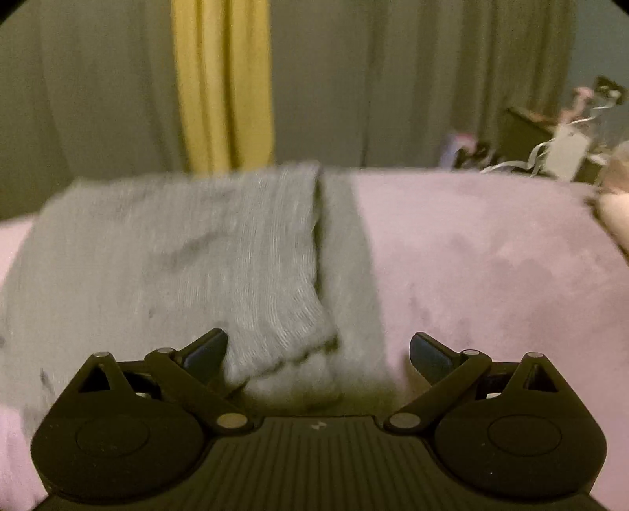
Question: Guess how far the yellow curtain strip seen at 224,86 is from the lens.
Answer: approx. 78.6 centimetres

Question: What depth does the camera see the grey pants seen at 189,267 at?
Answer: approx. 17.6 centimetres

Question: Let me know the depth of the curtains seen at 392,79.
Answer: approx. 83.8 centimetres

